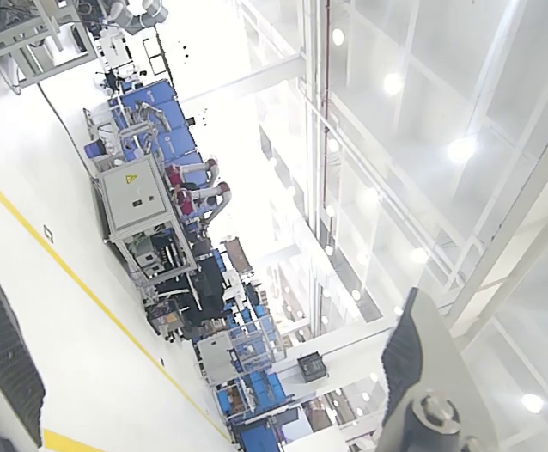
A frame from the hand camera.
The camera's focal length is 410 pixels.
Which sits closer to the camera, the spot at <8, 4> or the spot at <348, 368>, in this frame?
The spot at <8, 4>.

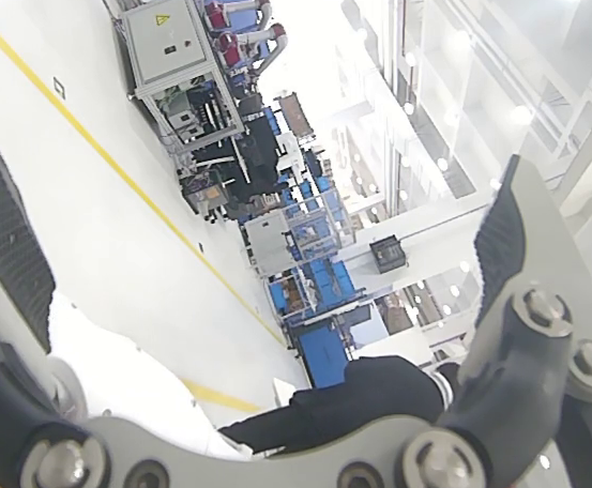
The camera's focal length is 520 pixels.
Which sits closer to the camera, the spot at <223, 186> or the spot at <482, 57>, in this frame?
The spot at <223, 186>.

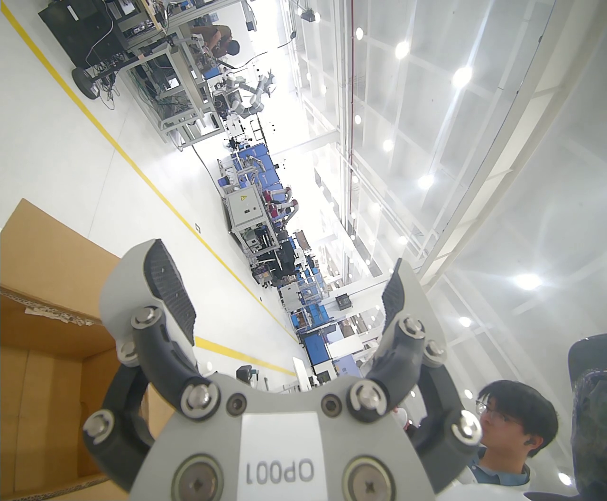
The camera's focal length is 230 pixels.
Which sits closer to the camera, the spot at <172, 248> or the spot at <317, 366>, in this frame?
The spot at <172, 248>.

